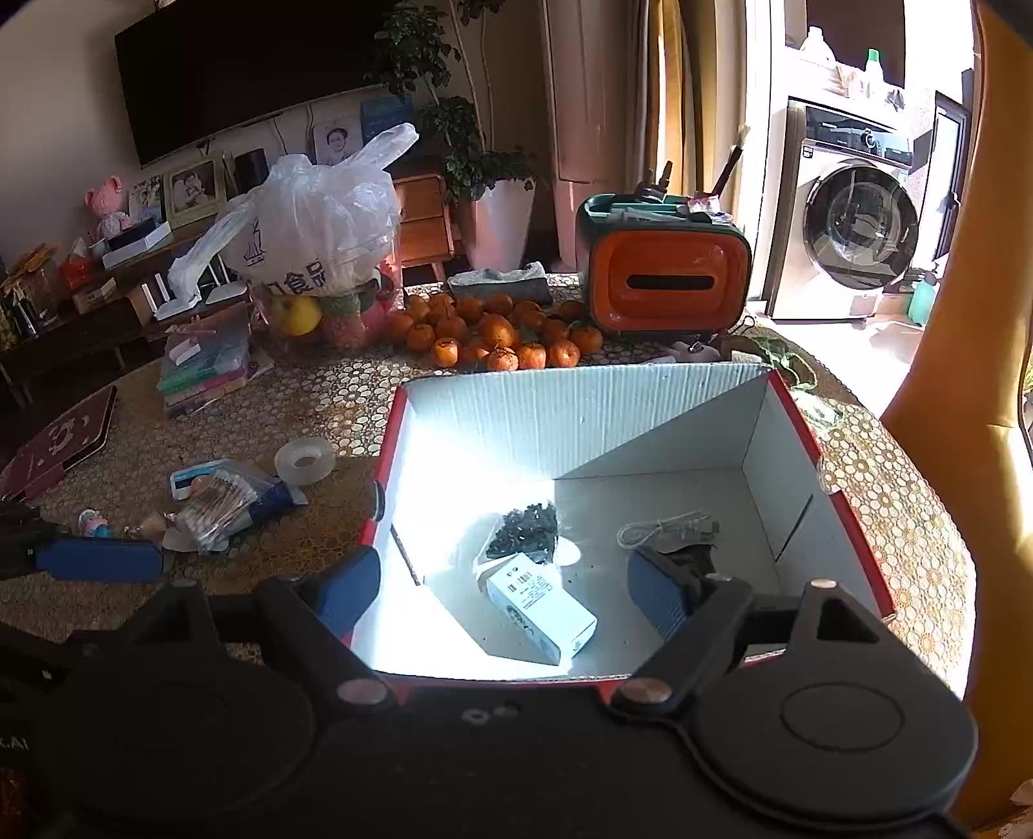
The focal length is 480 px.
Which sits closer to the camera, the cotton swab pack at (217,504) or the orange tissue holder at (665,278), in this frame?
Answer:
the cotton swab pack
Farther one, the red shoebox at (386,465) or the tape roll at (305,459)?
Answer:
the tape roll
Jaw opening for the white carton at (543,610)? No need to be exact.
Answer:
4 cm
